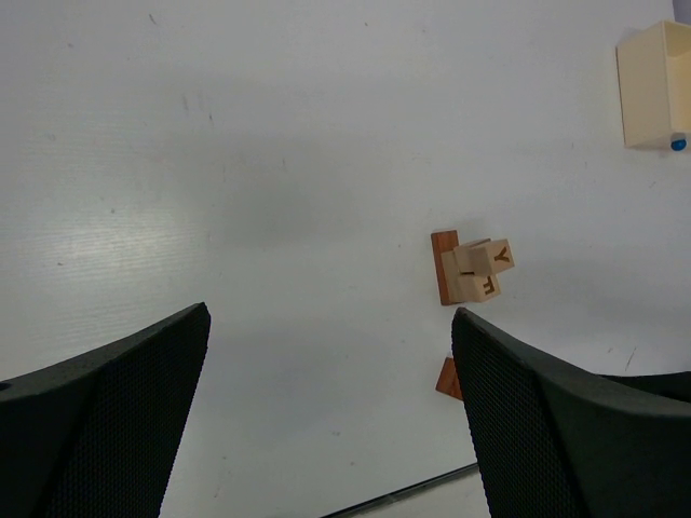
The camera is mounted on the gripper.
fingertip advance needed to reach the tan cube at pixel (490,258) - 19 centimetres.
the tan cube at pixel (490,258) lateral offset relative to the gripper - 15 centimetres right.
